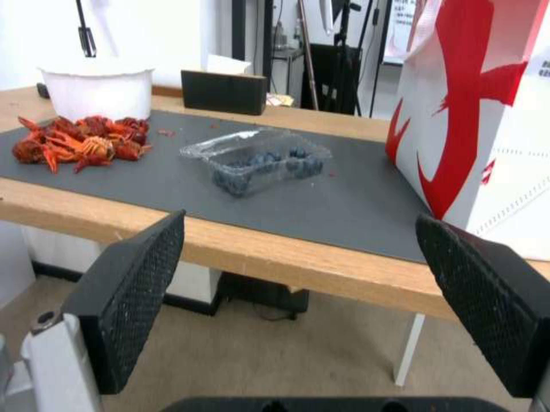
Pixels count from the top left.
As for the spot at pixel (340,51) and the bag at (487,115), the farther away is the spot at pixel (340,51).
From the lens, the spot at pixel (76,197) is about 37.4 centimetres away.
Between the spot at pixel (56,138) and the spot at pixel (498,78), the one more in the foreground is the spot at pixel (498,78).
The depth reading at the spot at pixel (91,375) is 6.6 centimetres.
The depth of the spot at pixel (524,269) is 8.0 centimetres.
